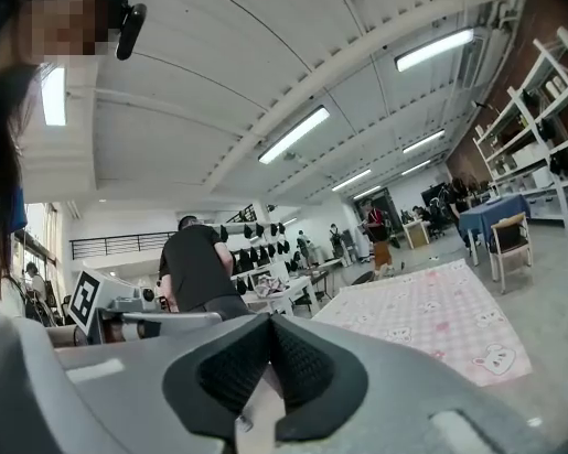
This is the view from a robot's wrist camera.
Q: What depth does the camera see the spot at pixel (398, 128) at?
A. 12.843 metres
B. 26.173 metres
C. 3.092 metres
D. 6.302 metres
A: C. 3.092 metres
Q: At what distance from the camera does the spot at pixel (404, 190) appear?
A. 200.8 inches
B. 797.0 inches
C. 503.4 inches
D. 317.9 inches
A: A. 200.8 inches
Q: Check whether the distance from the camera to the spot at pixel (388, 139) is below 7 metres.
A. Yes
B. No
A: A. Yes
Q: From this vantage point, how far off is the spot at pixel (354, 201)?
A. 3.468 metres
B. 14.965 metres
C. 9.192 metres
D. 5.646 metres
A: D. 5.646 metres
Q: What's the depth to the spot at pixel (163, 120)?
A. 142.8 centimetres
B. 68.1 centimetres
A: A. 142.8 centimetres
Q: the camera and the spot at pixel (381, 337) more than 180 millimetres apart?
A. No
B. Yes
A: B. Yes
